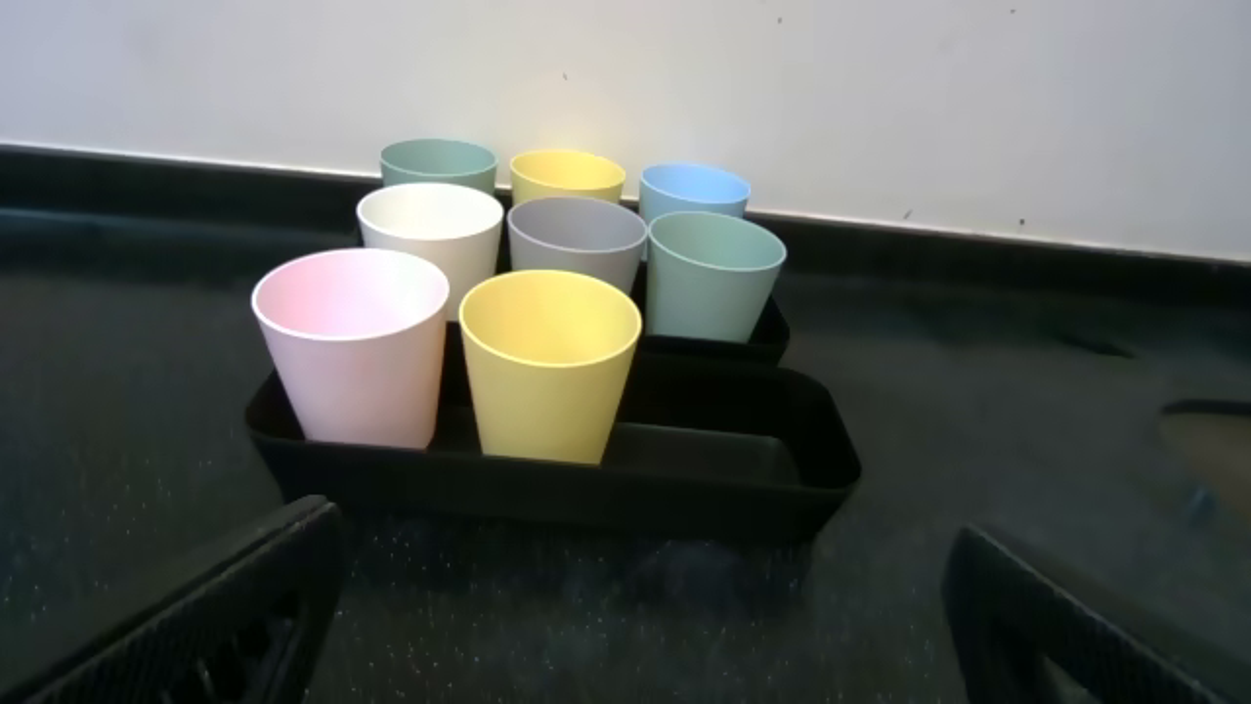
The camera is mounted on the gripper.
Edge to edge, the pink cup seen at x=352, y=351 spans seven centimetres.
Of the black tray seen at x=585, y=487 and the pale green cup seen at x=714, y=274, the lower depth value goes to the black tray.
In camera coordinates, the pink cup seen at x=352, y=351 has a depth of twenty-three centimetres.
